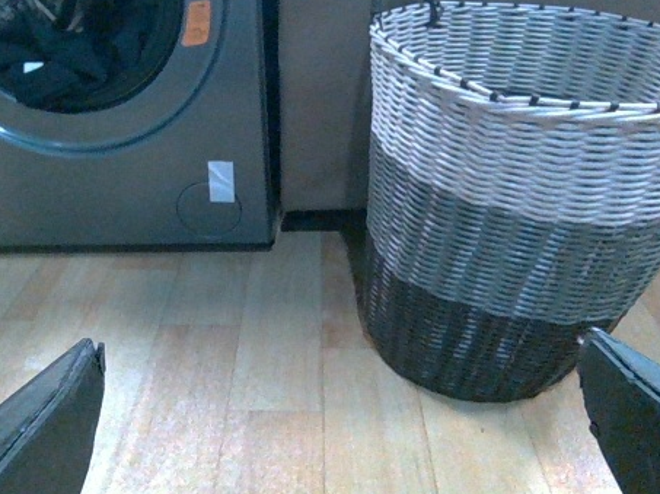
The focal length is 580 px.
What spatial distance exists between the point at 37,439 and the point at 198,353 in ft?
2.61

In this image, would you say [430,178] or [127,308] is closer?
[430,178]

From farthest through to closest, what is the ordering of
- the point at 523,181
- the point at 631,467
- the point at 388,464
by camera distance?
the point at 388,464 → the point at 523,181 → the point at 631,467

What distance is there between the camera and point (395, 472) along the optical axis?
2.292 ft

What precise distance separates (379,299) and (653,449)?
0.73 meters

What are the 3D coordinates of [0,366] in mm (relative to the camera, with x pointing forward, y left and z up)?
(819, 484, -177)

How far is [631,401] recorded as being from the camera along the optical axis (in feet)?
0.30

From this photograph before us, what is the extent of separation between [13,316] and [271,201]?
0.48 metres

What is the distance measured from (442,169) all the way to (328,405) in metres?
0.35

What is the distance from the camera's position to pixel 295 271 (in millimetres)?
1017

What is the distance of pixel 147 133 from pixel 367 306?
1.458 feet

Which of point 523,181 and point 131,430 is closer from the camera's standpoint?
point 523,181

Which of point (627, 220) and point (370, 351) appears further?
point (370, 351)

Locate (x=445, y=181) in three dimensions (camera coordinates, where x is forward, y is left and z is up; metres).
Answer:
(0.640, -0.124, 0.072)

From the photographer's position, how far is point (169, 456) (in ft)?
2.29

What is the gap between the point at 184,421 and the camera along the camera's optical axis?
74.5 cm

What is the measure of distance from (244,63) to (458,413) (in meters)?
0.58

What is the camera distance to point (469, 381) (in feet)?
2.57

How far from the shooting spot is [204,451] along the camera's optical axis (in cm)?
71.0

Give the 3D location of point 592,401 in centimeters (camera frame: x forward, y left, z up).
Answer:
(10.2, -4.4, -2.6)

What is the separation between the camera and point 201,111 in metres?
0.89

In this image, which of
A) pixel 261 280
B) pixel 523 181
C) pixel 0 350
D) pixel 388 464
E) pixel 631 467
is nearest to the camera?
pixel 631 467

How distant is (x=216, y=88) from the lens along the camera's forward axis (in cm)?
87.1
